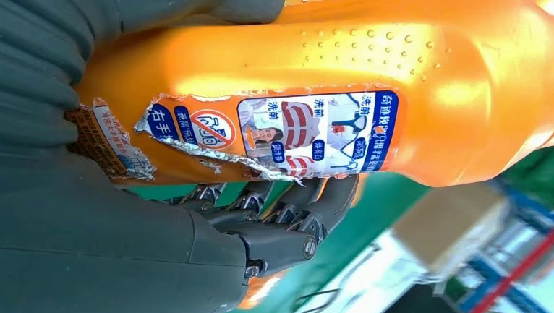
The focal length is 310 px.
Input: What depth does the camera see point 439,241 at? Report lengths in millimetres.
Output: 656 millimetres
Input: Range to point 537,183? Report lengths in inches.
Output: 77.5 inches
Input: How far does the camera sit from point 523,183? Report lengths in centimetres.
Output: 200.9 centimetres
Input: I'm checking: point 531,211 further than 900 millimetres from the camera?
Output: yes
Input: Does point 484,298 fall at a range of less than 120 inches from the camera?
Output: yes
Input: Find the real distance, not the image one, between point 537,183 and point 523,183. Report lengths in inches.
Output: 2.9 inches
